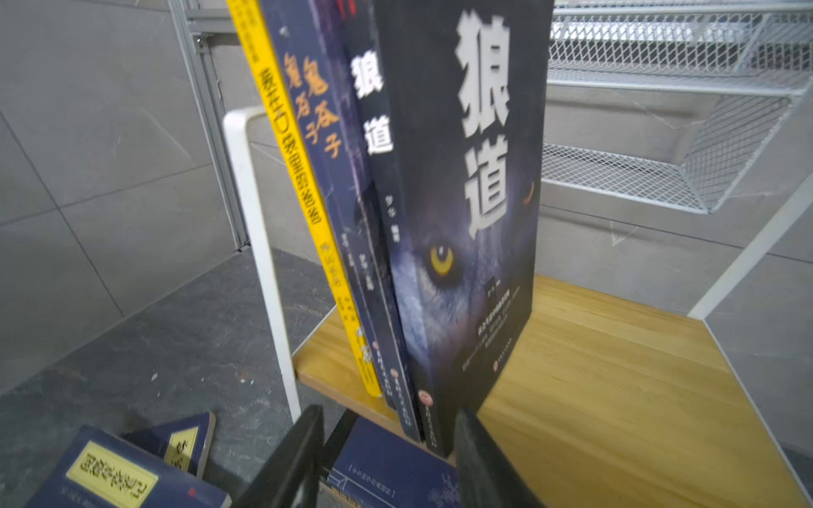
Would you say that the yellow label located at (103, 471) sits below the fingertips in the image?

yes

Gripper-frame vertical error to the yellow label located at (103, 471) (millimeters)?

down: 238 millimeters

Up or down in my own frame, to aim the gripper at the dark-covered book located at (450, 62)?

up

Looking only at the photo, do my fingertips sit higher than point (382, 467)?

yes

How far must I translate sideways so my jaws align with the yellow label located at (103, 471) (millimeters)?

left: 297 millimeters

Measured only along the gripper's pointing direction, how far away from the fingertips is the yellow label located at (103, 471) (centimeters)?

11.2 centimeters

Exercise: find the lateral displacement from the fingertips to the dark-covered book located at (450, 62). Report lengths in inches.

right: 1.1 inches

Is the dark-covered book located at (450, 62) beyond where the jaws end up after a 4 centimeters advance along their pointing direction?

yes

